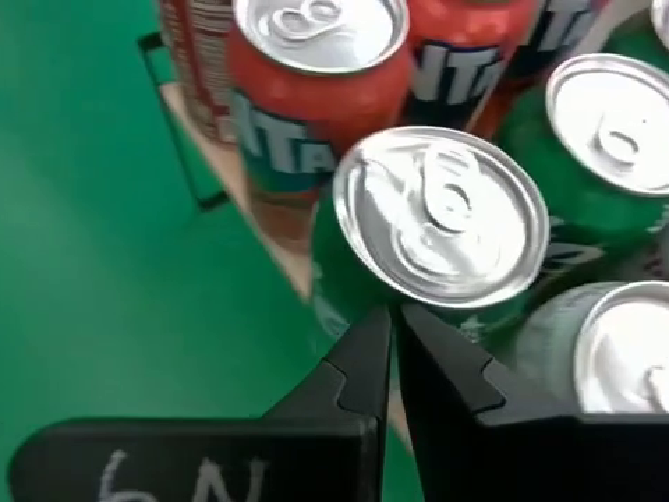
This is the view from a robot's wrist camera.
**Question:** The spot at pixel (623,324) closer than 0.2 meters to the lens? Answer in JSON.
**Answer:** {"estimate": true}

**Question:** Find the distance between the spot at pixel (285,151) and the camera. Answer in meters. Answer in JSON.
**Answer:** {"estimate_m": 0.158}

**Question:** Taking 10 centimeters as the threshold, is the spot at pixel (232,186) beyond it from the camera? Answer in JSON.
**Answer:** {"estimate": true}

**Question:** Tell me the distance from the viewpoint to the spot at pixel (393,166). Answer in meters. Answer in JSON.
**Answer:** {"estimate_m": 0.117}

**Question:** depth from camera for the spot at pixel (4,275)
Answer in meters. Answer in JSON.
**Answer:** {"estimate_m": 0.370}

